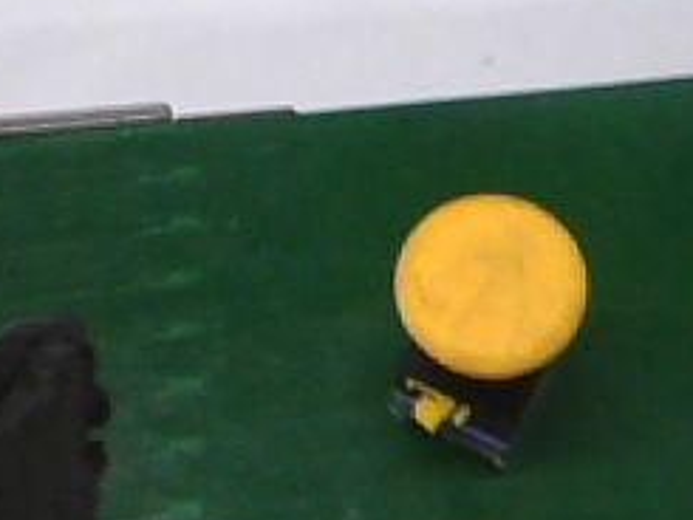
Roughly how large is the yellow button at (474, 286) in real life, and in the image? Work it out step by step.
Real size ≈ 4.1 cm
Endpoints: (394, 286), (586, 286)
Size in pixels = 586 − 394 = 192 px
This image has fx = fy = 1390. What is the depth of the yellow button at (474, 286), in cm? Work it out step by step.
Depth = focal length × real size / size in pixels = 1390 × 4.1 / 192 = 29.7 cm
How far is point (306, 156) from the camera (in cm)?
37.7
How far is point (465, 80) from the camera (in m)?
0.467
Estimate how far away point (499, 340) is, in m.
0.288
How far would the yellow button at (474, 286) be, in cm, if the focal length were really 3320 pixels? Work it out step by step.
Depth = focal length × real size / size in pixels = 3320 × 4.1 / 192 = 70.9 cm
